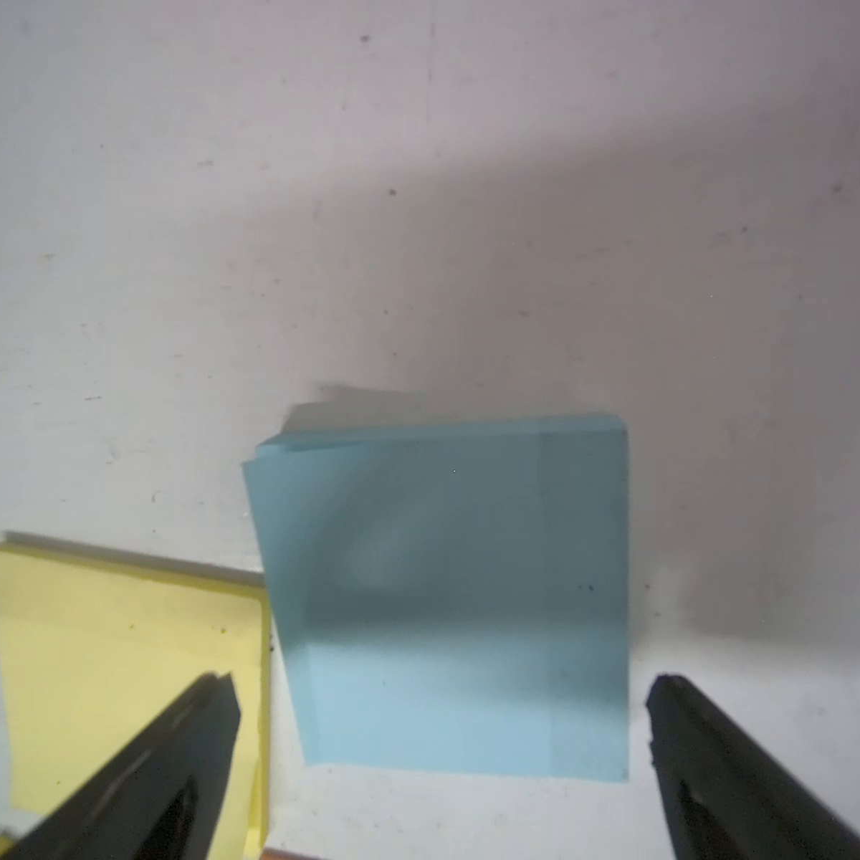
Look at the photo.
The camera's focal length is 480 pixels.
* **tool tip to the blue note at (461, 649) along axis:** 1.2 cm
